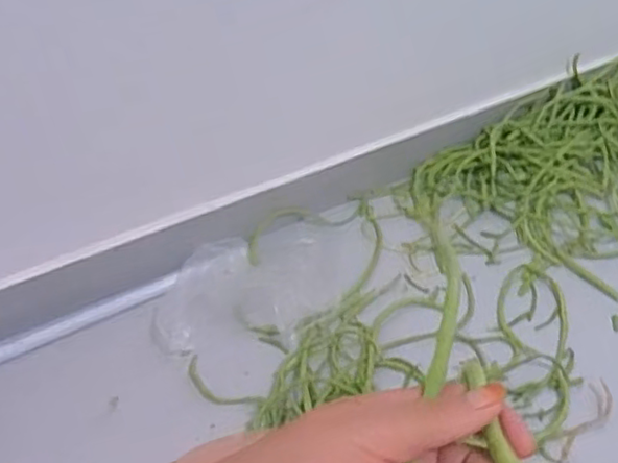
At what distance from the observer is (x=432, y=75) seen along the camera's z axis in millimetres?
1125

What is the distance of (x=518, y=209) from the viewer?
1145 mm

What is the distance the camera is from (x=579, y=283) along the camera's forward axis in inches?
41.14

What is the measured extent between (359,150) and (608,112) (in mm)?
484

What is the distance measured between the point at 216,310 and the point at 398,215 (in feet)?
1.08

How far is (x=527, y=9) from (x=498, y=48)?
7.8cm

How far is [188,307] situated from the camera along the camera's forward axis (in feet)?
3.40

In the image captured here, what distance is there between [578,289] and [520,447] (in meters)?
0.85

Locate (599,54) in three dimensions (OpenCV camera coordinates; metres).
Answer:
(0.543, -0.333, 1.268)

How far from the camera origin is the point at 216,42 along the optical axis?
958mm

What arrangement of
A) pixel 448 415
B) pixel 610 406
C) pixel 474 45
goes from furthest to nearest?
1. pixel 474 45
2. pixel 610 406
3. pixel 448 415

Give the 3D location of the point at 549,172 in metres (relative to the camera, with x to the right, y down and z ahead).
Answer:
(0.413, -0.103, 1.167)

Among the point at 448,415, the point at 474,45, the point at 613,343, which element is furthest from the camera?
the point at 474,45

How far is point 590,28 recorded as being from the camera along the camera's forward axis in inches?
48.42

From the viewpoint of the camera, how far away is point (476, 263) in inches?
42.74

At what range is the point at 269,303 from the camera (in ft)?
3.37

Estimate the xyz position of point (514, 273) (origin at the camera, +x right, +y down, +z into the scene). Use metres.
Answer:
(0.321, 0.066, 1.065)

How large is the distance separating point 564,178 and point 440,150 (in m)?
0.22

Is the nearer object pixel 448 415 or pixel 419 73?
pixel 448 415

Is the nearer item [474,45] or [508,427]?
[508,427]

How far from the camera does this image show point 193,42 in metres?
0.97

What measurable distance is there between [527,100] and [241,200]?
0.54m
